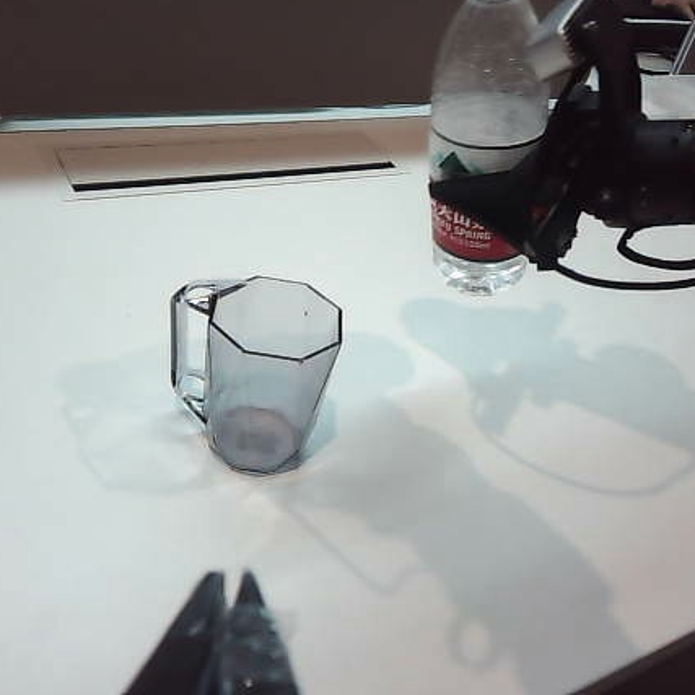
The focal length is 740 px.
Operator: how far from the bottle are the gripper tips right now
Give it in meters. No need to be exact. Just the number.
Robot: 0.37
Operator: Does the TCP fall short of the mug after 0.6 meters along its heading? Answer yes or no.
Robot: No
